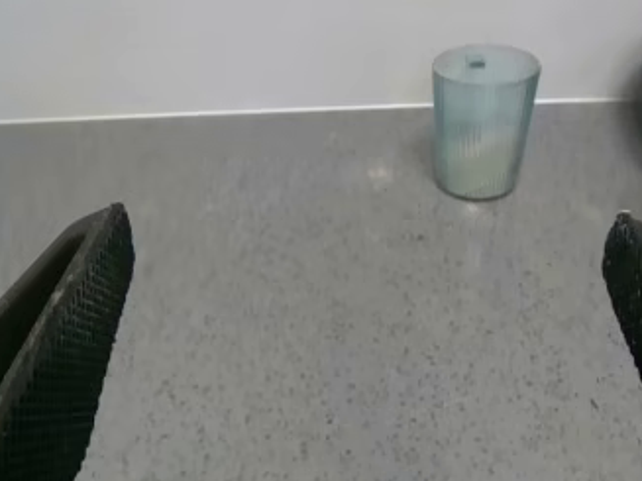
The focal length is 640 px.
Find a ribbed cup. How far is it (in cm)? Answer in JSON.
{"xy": [495, 130], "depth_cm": 49.3}
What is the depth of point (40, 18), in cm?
67.2
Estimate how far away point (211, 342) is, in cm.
43.5
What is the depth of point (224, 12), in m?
0.651
